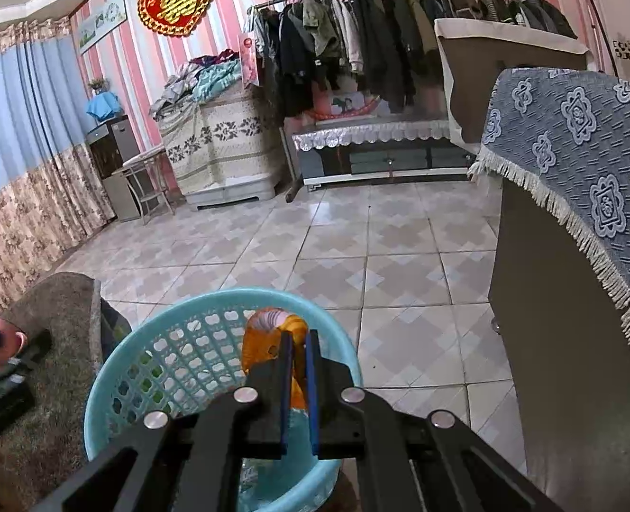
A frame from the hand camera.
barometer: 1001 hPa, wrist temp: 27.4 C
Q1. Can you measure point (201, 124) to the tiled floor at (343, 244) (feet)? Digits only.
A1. 4.1

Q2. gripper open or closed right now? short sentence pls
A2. The gripper is nearly closed, with its fingers close together.

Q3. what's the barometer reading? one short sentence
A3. The barometer reads 1001 hPa.

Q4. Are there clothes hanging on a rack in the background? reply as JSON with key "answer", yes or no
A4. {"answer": "yes"}

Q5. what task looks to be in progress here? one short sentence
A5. An orange item is apparently being put into or taken out of a light blue basket.

